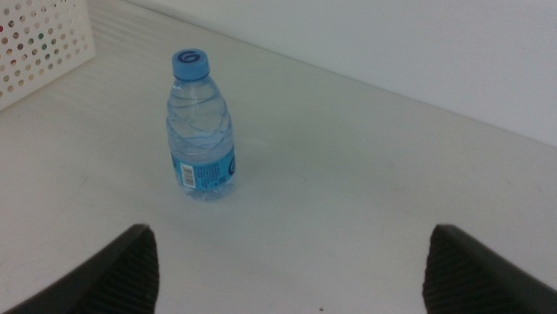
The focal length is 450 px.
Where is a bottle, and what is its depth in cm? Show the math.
Pixel: (197, 119)
Endpoints: (168, 128), (230, 121)
Size in the image = sqrt((230 - 168)^2 + (128 - 121)^2) = 62 px
Physical size: about 6.0 cm
Depth = focal length * physical size / size in the image = 450 * 6.0 / 62 = 43.5 cm
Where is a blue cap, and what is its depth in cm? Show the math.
Pixel: (191, 68)
Endpoints: (172, 65), (208, 65)
Size in the image = 208 - 172 = 36 px
Physical size: about 3.1 cm
Depth = focal length * physical size / size in the image = 450 * 3.1 / 36 = 38.8 cm
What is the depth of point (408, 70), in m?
0.607
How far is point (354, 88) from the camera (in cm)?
63.9
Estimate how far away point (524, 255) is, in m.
0.440
